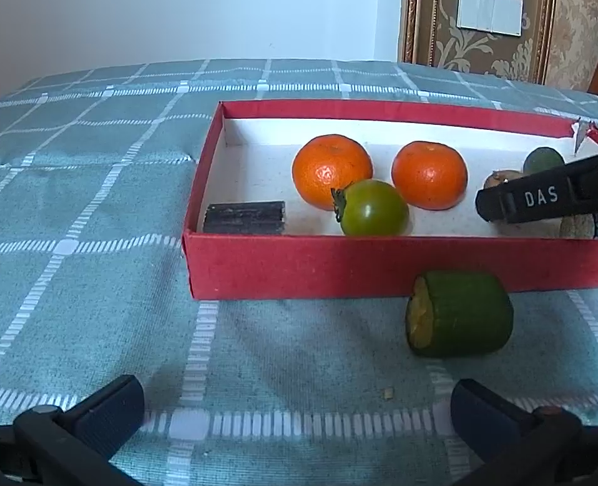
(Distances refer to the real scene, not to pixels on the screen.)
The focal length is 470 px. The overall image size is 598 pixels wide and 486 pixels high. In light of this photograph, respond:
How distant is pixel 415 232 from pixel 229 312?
0.364 feet

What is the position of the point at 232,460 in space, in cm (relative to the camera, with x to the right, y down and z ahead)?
(-2.1, 6.7, 13.1)

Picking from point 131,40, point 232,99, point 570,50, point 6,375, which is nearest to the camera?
point 6,375

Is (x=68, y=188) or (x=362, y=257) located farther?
(x=68, y=188)

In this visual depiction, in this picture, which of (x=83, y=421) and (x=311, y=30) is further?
(x=311, y=30)

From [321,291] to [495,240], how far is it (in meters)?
0.076

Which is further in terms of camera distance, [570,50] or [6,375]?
[570,50]

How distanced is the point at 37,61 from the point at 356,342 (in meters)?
0.836

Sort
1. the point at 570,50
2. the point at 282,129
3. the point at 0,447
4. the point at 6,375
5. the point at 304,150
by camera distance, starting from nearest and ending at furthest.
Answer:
the point at 0,447 < the point at 6,375 < the point at 304,150 < the point at 282,129 < the point at 570,50

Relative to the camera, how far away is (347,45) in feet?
2.873

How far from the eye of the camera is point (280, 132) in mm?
337

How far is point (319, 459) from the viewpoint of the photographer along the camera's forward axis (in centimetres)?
13.2

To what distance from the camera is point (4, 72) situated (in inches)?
27.77

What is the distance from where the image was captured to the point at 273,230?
18.1 cm

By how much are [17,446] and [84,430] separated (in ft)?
0.064

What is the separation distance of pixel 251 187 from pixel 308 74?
32.4 centimetres

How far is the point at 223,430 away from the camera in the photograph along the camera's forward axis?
0.461 ft

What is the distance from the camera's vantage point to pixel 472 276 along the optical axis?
0.167m

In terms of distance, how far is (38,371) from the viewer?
15.4 cm

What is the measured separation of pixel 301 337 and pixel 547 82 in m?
1.148

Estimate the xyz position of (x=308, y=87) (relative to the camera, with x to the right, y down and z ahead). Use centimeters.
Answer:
(1.1, -17.1, 49.2)

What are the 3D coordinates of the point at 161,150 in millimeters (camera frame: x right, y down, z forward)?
(-102, -69, 332)

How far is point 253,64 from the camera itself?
0.599m
